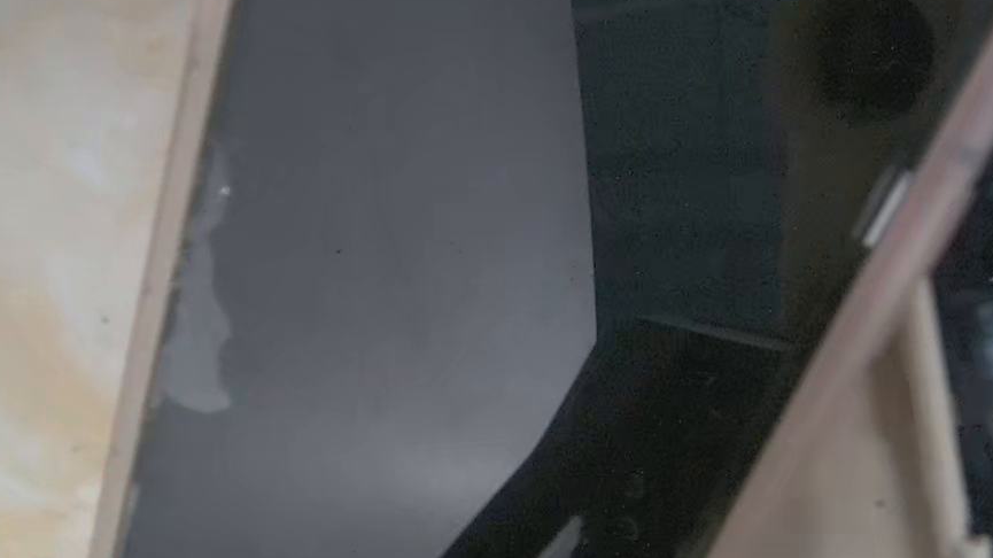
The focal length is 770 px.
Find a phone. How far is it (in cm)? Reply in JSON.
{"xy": [429, 469], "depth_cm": 10.0}
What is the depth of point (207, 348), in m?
0.10
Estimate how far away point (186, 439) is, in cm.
10.6
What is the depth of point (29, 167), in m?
0.10
